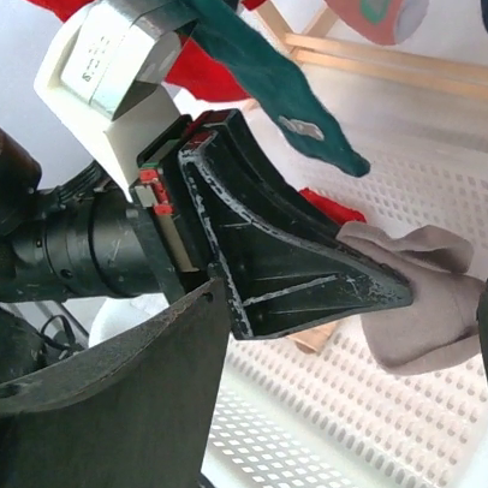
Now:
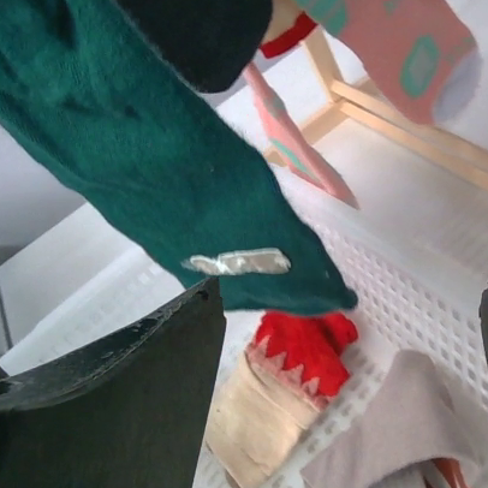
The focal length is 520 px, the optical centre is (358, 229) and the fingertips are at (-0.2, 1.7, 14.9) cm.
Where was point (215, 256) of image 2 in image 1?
[289, 119]
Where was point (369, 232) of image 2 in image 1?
[353, 134]
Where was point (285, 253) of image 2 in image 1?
[319, 127]
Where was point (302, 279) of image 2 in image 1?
[332, 148]
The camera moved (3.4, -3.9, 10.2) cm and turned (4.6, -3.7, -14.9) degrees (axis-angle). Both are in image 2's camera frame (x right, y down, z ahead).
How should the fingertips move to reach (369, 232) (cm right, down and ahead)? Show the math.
Match in image 1: (353, 134)
Lens distortion: small
With the camera's turn undone = (353, 134) rotated by (-4.6, 3.7, 14.9) degrees = (405, 182)
Shift in y = 182 − 232 = -50 px
Pixels from centre = 182 − 229 = -47 px
Depth = (focal length × move down − pixels from centre × move ahead) / shift = (520 × (-3.9) − (-47) × 10.2) / (-50) = (-2028 − (-479.4)) / (-50) = -1548.6 / (-50) = 31.0 cm
Right of the camera = (x − centre x) × depth / focal length = (369 − 358) × 31.0 / 520 = 0.7 cm
Down from the camera = (y − centre y) × depth / focal length = (232 − 229) × 31.0 / 520 = 0.2 cm
Offset = (right, down, depth) − fingertips = (0.7, 0.2, 31.0) − (-0.2, 1.7, 14.9) = (0.9, -1.5, 16.1) cm
Would closing now pinch that exact spot? no
